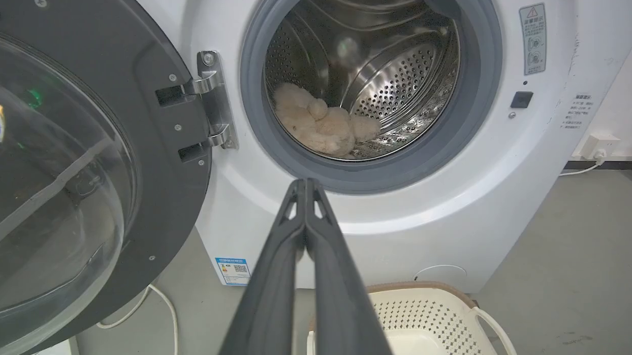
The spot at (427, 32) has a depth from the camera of 61.1 centimetres.
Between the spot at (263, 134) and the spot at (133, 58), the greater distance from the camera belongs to the spot at (263, 134).
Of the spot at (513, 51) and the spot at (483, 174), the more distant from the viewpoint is the spot at (483, 174).
